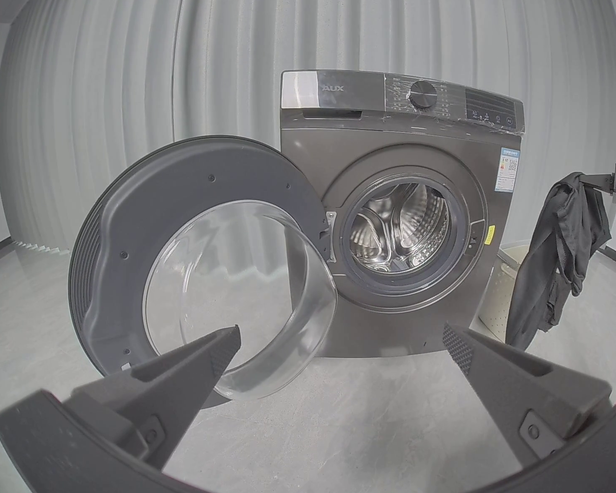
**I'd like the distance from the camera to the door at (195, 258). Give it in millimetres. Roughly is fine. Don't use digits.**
Two hundred forty millimetres

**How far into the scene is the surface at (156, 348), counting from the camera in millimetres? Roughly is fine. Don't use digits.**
Two hundred forty-five millimetres

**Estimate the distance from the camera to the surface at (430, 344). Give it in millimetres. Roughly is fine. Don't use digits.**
Six hundred fifty-eight millimetres

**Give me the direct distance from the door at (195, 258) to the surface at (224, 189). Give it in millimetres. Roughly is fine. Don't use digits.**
Ninety-two millimetres

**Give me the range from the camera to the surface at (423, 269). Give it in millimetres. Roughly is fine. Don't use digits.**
Five hundred ninety millimetres

